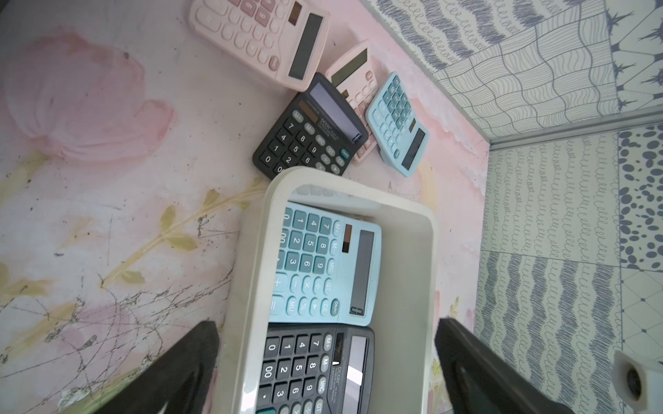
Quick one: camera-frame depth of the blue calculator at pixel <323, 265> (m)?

0.271

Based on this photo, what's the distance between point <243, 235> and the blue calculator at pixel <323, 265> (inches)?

3.9

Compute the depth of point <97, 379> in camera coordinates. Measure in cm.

20.8

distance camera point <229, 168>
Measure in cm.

27.8

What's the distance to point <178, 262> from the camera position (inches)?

9.7

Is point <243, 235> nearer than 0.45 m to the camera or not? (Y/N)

Y.

